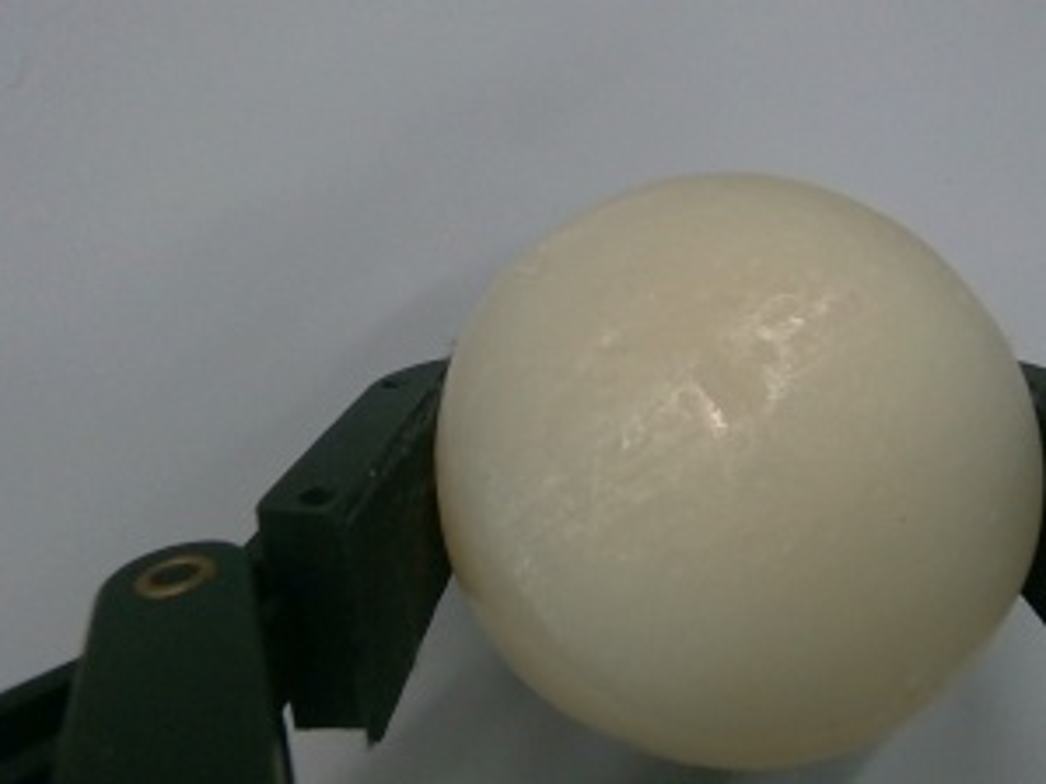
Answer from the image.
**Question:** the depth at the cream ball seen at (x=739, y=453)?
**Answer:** approx. 69 millimeters

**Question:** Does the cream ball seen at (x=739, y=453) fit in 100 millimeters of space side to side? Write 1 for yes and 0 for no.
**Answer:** 1

